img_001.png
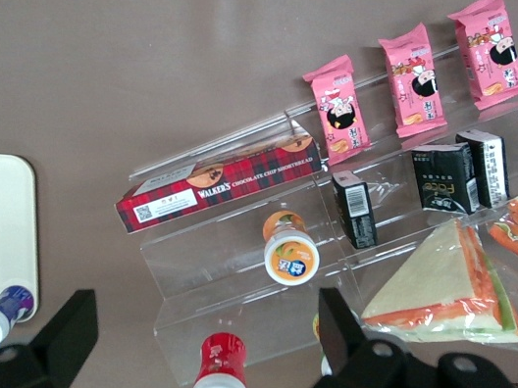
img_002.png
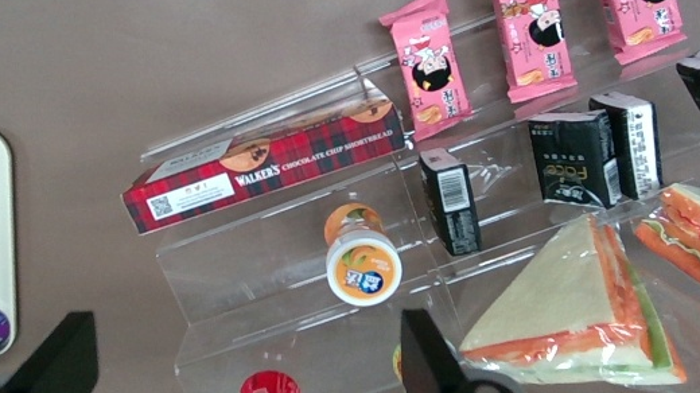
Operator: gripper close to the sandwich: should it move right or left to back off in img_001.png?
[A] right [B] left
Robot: B
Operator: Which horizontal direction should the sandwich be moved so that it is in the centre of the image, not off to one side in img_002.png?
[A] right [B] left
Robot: B
